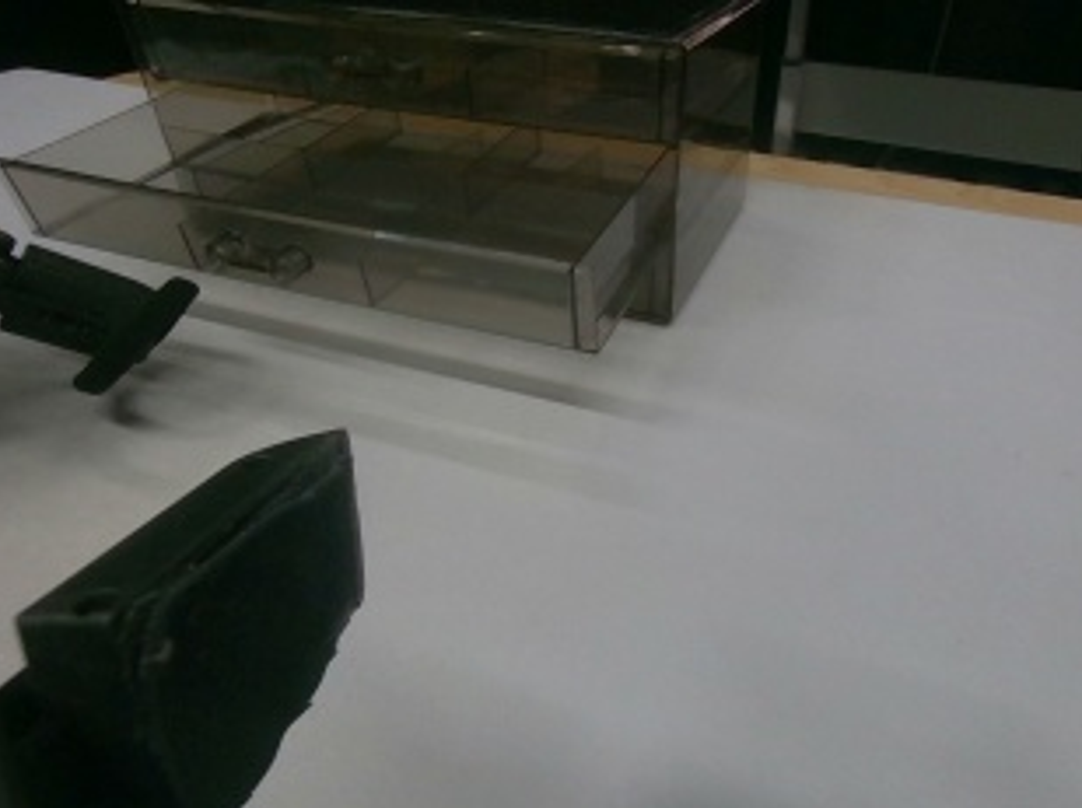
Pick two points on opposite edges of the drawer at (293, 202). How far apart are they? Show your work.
Actual size ~ 23.2 cm
Edges: (1, 163), (667, 253)
Apparent size = sqrt((667 - 1)**2 + (253 - 163)**2) = 672 px
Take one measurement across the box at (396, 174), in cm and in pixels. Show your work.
Actual size ~ 27.8 cm
Edges: (8, 174), (744, 174)
Apparent size = 744 - 8 = 736 px
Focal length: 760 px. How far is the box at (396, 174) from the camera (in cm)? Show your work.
Distance = focal length * actual size / apparent size = 760 * 27.8 / 736 = 28.7 cm
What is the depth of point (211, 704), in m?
0.06
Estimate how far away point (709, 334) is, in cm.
29.6
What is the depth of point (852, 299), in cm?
32.2
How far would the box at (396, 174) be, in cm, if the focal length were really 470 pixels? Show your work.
Distance = focal length * actual size / apparent size = 470 * 27.8 / 736 = 17.8 cm
